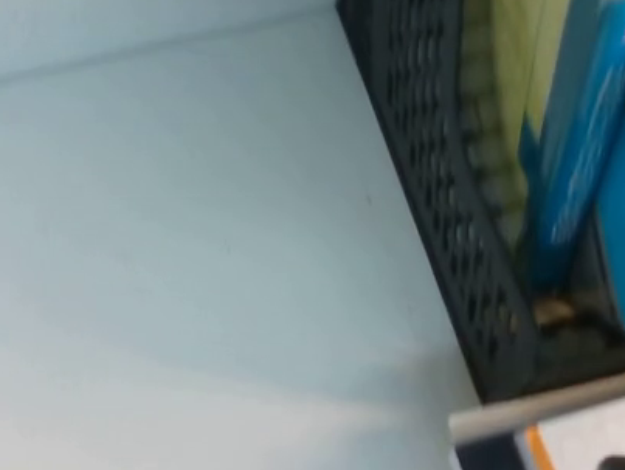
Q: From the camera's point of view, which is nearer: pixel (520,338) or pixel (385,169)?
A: pixel (520,338)
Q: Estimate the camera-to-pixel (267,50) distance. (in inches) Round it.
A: 23
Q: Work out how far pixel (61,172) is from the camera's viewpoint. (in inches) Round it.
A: 21
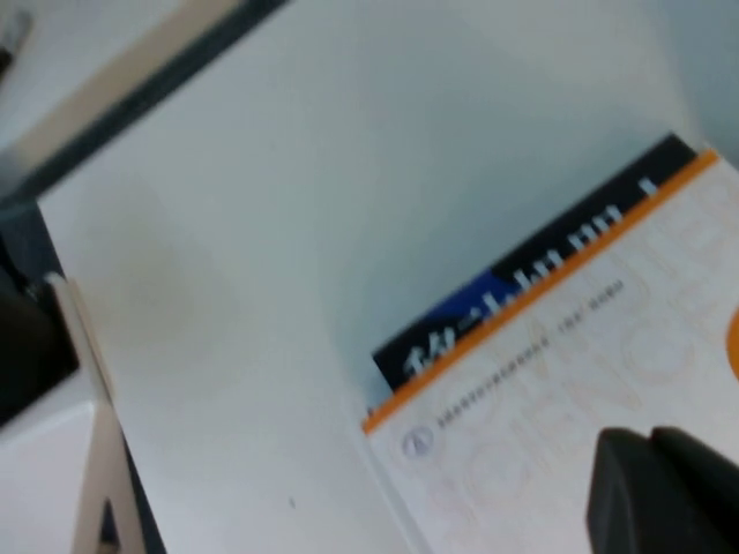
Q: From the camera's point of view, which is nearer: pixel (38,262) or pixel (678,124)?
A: pixel (678,124)
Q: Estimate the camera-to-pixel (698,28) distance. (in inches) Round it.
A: 16
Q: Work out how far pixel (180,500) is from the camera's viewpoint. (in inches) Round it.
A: 16
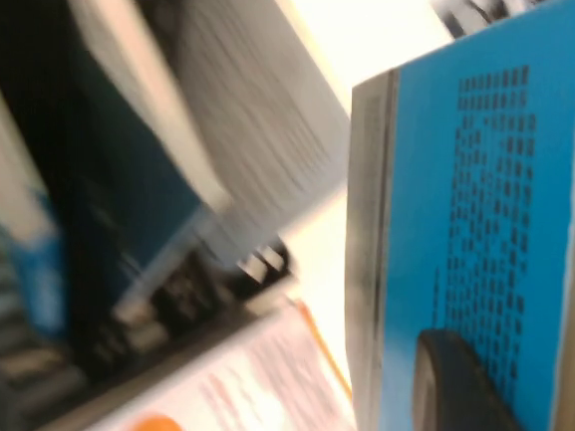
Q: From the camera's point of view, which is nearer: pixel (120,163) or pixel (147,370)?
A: pixel (120,163)
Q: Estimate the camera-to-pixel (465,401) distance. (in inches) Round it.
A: 3
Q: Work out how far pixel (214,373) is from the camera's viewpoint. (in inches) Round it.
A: 19
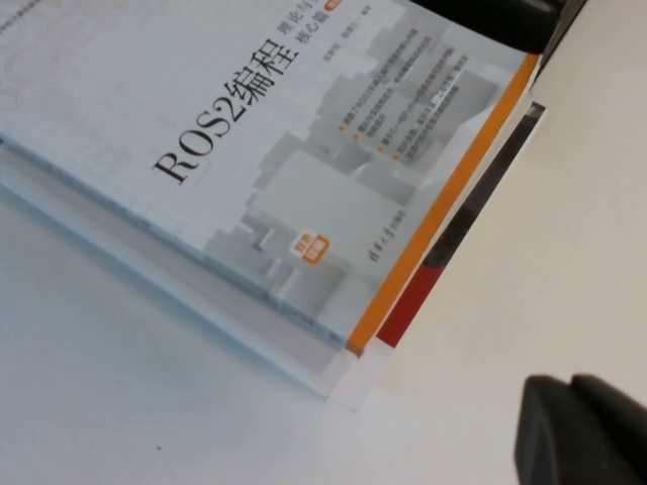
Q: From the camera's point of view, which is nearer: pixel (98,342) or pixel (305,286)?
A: pixel (305,286)
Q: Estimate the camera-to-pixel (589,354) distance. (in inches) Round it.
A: 14
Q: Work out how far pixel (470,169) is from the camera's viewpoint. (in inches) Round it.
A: 12
